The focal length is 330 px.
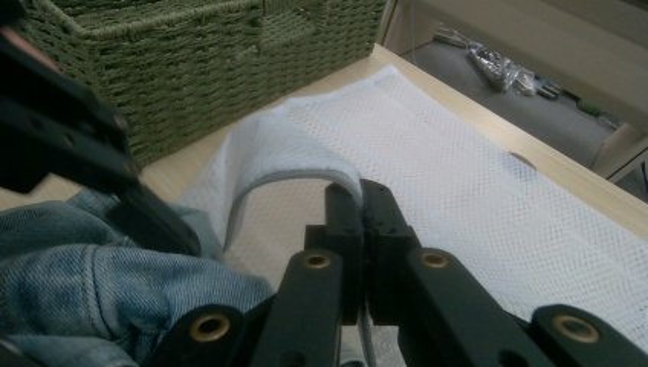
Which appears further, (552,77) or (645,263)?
(552,77)

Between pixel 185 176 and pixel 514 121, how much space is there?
1834mm

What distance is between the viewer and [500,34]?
1337 millimetres

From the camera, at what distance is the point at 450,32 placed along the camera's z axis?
1.93m

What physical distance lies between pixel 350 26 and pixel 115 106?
279 millimetres

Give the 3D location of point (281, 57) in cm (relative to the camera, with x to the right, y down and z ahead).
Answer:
(-4.2, -12.9, 34.0)

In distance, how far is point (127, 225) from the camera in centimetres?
14.6

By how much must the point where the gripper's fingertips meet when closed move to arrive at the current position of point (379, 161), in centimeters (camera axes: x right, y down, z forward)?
(4.9, -2.9, 23.1)

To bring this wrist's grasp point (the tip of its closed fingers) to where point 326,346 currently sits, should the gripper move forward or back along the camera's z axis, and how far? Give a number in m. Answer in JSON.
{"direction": "back", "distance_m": 0.064}

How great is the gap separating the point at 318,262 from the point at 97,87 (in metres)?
0.24

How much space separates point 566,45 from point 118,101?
1.51 m

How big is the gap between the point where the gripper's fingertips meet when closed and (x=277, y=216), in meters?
0.17

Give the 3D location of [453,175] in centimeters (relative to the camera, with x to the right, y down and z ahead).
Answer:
(13.7, -0.9, 35.1)

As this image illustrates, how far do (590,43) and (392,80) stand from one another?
1.21 metres

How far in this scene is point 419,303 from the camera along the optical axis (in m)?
0.06

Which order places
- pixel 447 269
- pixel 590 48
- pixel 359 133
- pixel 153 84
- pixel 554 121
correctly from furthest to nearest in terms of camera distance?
pixel 554 121, pixel 590 48, pixel 359 133, pixel 153 84, pixel 447 269

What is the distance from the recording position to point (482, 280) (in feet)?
0.90

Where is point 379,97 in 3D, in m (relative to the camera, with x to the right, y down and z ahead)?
(0.069, -0.106, 0.409)

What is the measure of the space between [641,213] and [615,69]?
1.15 meters

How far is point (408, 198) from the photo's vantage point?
0.32m

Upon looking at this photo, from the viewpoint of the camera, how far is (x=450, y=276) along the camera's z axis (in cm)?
6.4

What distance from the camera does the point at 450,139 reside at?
388 millimetres

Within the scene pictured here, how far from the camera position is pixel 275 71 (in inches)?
13.59

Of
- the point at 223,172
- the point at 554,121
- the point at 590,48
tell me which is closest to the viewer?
the point at 223,172

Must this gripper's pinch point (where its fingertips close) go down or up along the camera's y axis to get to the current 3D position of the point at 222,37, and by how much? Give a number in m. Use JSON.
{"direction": "up", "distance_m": 0.126}

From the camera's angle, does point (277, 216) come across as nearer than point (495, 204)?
Yes
